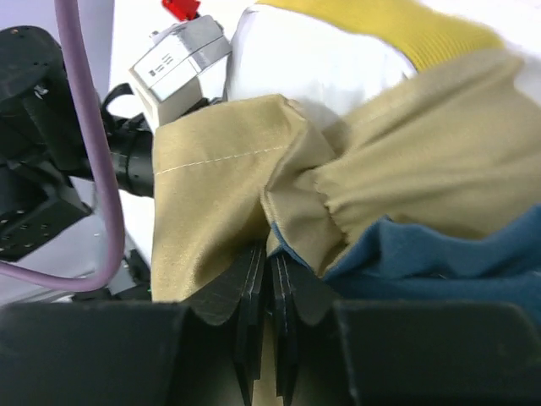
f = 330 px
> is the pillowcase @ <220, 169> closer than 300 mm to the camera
yes
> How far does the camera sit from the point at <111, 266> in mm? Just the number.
182
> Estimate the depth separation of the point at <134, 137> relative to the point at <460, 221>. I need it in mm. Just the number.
100
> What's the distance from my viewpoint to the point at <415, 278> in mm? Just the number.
121
